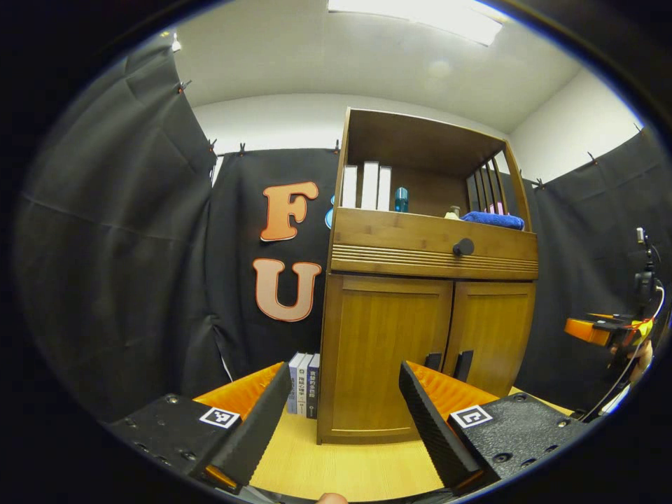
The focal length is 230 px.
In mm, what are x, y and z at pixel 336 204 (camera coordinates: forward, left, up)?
(511, 0, 125)

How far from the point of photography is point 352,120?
0.696 m

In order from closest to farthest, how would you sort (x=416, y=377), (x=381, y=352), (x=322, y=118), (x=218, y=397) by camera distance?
(x=218, y=397)
(x=416, y=377)
(x=381, y=352)
(x=322, y=118)

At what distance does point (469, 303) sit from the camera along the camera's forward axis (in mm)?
449

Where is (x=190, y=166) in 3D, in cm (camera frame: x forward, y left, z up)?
(81.5, 68.2, 44.9)

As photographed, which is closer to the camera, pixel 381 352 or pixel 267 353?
pixel 381 352

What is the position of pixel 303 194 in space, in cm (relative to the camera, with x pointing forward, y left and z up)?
(111.6, 17.0, 33.4)

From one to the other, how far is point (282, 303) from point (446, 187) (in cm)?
101.7

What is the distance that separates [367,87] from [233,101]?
1891 millimetres

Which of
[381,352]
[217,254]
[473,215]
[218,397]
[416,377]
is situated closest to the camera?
[218,397]

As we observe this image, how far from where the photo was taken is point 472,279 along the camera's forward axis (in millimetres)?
460

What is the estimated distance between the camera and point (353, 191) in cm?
61.3

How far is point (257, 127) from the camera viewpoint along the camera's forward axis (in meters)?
2.191

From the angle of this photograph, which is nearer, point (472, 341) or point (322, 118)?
point (472, 341)

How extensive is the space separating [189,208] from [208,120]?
2.564 metres

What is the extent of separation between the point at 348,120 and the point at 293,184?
0.587 metres

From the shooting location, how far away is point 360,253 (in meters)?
0.466

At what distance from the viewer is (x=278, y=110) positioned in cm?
224.2

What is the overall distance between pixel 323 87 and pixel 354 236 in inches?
117.74

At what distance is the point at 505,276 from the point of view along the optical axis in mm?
442

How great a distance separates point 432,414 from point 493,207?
3.111ft

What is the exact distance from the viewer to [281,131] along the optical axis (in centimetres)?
217.2

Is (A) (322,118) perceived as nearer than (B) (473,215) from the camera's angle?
No
